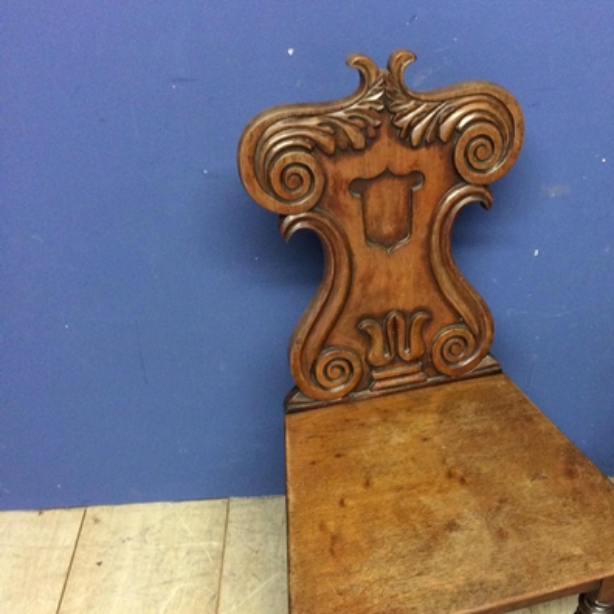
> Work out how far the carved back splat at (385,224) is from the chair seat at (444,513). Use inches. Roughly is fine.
15 inches
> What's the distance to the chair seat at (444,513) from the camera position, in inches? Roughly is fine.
Depth: 53 inches.
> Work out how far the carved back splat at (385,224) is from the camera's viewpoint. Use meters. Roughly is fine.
Somewhere near 1.42 meters.
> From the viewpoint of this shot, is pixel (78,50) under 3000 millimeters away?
Yes
